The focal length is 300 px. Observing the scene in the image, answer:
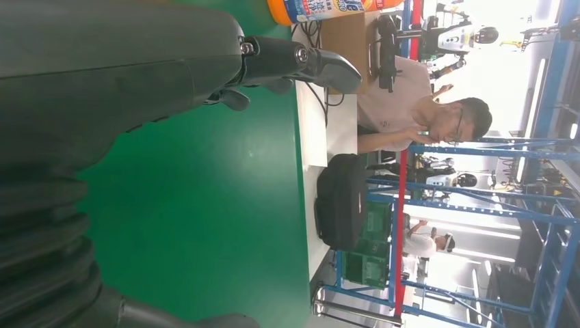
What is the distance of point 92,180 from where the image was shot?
27.6cm

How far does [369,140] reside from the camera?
1.326 meters

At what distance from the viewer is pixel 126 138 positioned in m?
0.306

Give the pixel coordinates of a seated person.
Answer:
(423, 113)

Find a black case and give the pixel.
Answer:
(340, 202)
